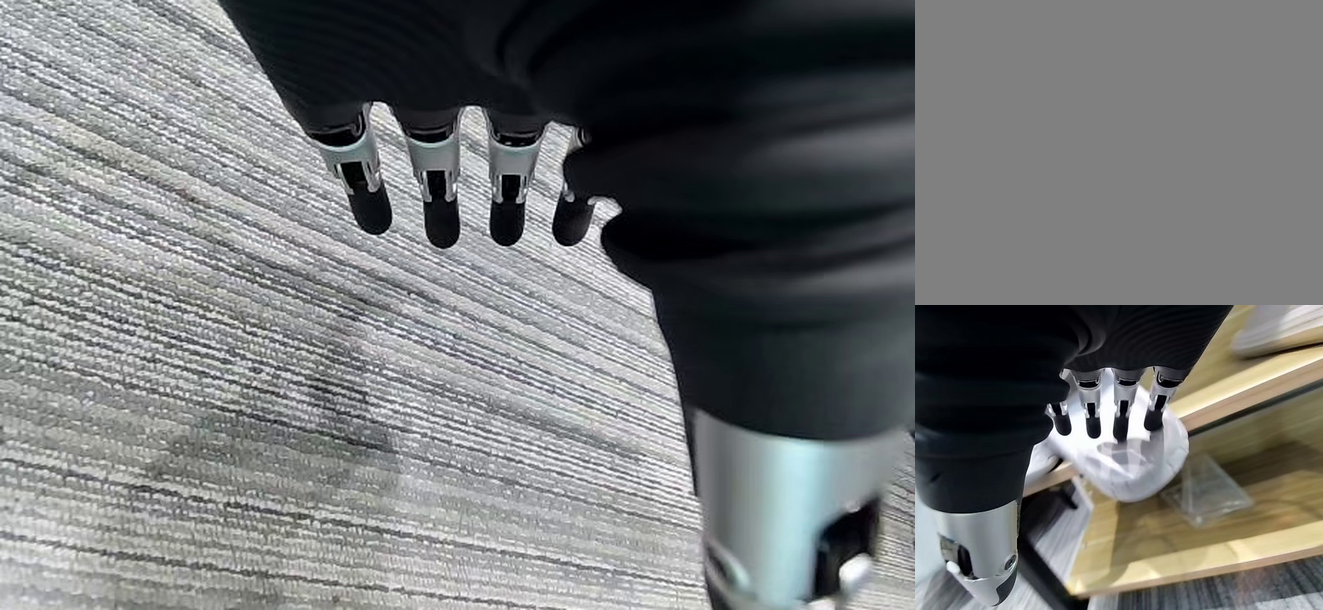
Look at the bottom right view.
Estimate the distance from the camera to the point at <1274, 392>. Measure in centimetres. Roughly is fine. Number only.
17

The point at <983, 512> is how far from the camera, in centimetres? Roughly is fine. Number only.
6

What's the camera depth reading for the point at <984, 507>, in centimetres? Roughly is fine. Number only.
6

